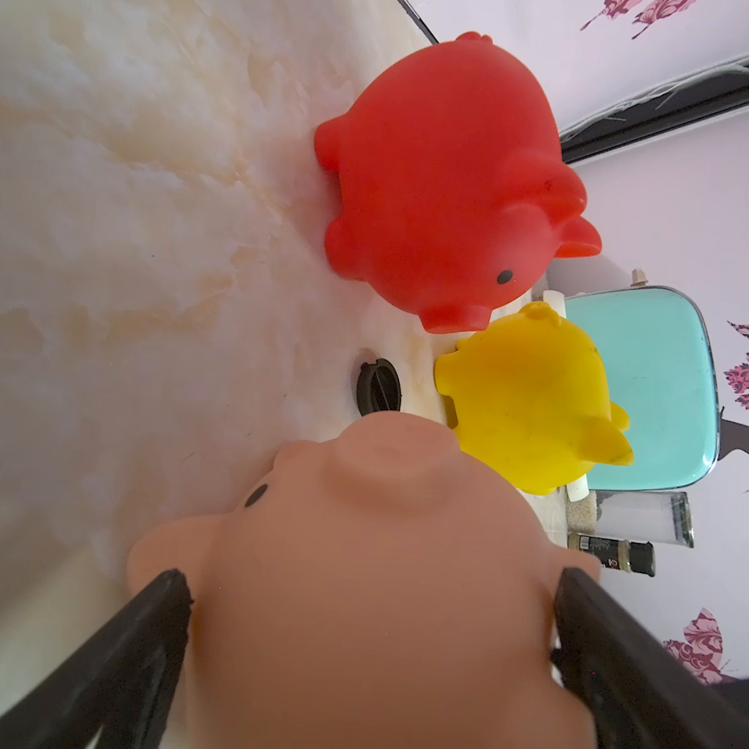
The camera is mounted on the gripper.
Q1. Is the peach-pink piggy bank seen at (376, 578) a place that the yellow piggy bank seen at (542, 425) reaches by moving closer to the camera or farther from the camera?
A. farther B. closer
A1. B.

Q2. The peach-pink piggy bank seen at (376, 578) is fixed in place. Closer to the camera or farther from it: which way does the red piggy bank seen at (463, 196) have to go to reach it?
A. closer B. farther
A2. A.

Q3. The yellow piggy bank seen at (542, 425) is the target. Which way does the peach-pink piggy bank seen at (376, 578) have to move in the image to reach it, right or left?
A. left B. right
A3. B.

Q4. Starting at the red piggy bank seen at (463, 196) in the picture, would you move down or up to reach the peach-pink piggy bank seen at (376, 578)?
A. up B. down
A4. B.

Q5. With the gripper not moving, is it right or left that the red piggy bank seen at (463, 196) must go in the image to align with it?
A. right B. left
A5. B.

